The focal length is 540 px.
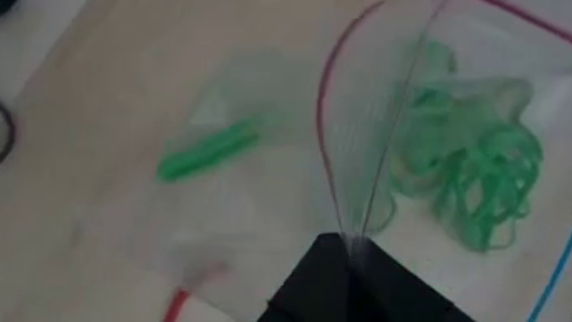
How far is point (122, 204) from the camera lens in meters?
0.223

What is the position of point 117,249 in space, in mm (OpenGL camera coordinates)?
(-70, -37, -226)

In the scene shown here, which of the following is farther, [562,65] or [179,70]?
[562,65]

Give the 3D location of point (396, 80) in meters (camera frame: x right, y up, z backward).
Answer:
(0.056, 0.041, -0.279)

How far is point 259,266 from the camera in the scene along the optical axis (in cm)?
26.3

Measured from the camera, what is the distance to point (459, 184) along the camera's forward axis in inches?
12.41

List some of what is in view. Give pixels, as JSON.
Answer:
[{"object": "clear bag", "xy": [534, 142]}]

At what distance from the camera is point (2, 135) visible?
0.643 feet

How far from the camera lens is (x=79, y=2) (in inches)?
7.85

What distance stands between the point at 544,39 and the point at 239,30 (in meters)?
0.204

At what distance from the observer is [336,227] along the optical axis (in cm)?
28.1

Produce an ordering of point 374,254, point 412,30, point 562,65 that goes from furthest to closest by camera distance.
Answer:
point 562,65 → point 412,30 → point 374,254

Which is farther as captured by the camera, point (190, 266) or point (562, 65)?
point (562, 65)

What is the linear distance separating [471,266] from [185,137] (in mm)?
209

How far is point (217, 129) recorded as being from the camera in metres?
0.238

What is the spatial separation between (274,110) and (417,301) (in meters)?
0.184

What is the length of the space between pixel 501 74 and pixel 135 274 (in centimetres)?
23.1

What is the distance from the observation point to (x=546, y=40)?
0.331 m
